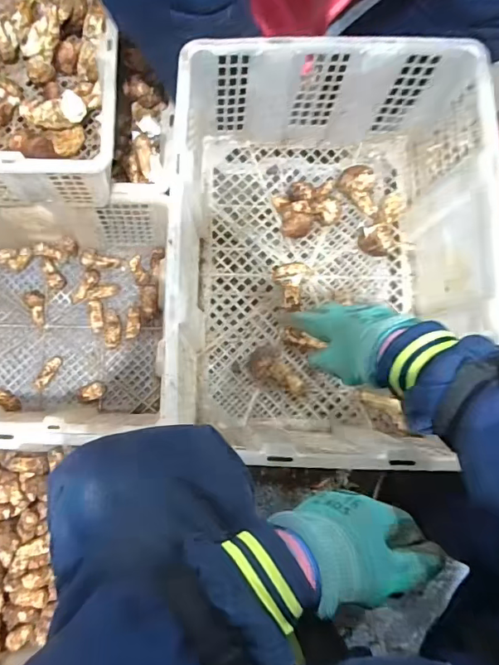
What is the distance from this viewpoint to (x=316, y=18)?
793 millimetres

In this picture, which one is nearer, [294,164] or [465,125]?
[465,125]

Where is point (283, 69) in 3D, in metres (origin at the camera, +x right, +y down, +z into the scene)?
(0.036, -0.318, 0.582)

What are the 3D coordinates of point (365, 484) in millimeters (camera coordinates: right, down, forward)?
(175, 242, 791)

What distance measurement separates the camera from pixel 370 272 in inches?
27.13

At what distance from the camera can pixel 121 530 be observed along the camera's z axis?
337 mm

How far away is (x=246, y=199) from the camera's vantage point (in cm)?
69.7

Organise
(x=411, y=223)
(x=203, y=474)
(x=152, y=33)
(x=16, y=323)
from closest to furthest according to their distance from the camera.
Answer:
(x=203, y=474) < (x=152, y=33) < (x=411, y=223) < (x=16, y=323)

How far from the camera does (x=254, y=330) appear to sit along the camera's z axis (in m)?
0.667

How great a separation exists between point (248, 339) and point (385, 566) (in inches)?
14.56

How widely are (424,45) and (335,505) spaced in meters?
0.521

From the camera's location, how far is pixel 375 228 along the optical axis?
66.1cm

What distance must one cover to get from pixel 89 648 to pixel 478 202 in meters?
0.553

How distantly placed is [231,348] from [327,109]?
34.9cm

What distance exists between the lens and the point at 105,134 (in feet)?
1.715

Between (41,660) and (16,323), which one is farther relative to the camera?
(16,323)

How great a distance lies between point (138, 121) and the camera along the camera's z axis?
0.763m

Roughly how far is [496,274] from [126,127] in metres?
0.585

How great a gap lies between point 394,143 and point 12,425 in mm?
671

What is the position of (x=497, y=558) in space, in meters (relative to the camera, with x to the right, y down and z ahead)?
(0.204, 0.190, 0.435)

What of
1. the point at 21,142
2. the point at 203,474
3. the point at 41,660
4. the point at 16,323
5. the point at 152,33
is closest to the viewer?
the point at 41,660

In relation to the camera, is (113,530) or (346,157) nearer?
(113,530)

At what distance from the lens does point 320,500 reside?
36.9 centimetres
